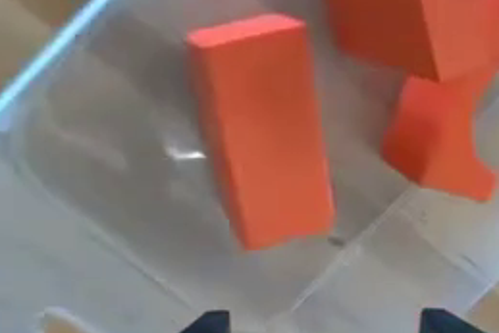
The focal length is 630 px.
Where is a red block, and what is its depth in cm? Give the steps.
Location: (253, 76)
Opposite edges: (208, 141), (318, 123)
Apparent size = sqrt((318 - 208)^2 + (141 - 123)^2) = 111 px
Actual size: about 3.2 cm
Distance from the camera = focal length * actual size / apparent size = 630 * 3.2 / 111 = 18.2 cm
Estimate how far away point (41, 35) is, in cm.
18.3
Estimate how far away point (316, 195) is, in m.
0.186
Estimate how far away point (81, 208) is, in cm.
20.6
